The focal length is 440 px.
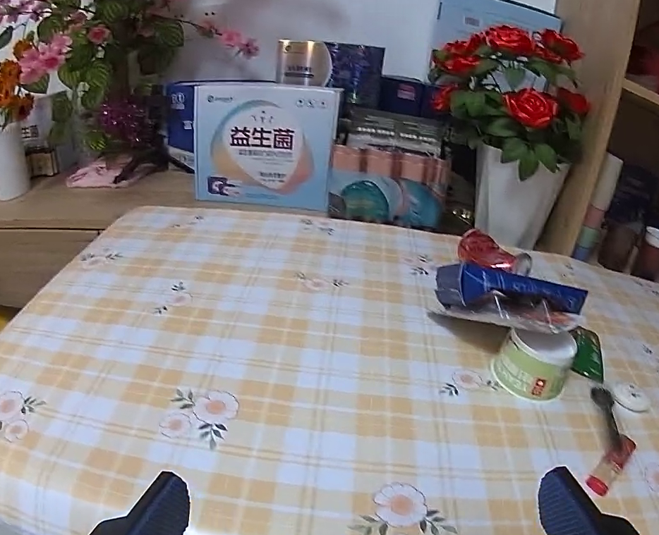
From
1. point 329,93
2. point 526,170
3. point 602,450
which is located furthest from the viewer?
point 329,93

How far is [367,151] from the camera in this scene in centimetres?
70.8

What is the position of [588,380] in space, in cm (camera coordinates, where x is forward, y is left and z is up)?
(41.6, -29.3, -11.8)

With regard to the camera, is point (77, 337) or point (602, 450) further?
point (77, 337)

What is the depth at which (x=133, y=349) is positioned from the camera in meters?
0.404

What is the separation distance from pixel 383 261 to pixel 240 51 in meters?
0.590

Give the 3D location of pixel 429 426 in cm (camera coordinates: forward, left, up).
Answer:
(34.6, -8.5, -13.4)

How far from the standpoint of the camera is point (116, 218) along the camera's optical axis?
78.6cm

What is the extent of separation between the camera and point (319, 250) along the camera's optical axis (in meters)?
0.622

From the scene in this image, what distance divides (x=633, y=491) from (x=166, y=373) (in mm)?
448

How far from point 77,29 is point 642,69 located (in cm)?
116.1

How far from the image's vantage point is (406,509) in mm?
272

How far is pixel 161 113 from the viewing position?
968 mm

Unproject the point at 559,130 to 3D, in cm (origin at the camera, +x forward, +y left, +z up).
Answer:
(62.9, -37.3, 24.6)

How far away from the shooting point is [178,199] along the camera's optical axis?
0.868m

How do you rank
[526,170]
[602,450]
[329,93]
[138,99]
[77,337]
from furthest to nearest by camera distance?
[138,99]
[329,93]
[526,170]
[77,337]
[602,450]

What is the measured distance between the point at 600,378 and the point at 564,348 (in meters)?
0.100

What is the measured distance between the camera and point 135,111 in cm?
93.9

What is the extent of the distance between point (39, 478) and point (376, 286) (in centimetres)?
43.3

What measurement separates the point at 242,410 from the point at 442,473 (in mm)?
173

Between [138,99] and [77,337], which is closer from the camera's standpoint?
[77,337]

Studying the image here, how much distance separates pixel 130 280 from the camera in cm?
51.6
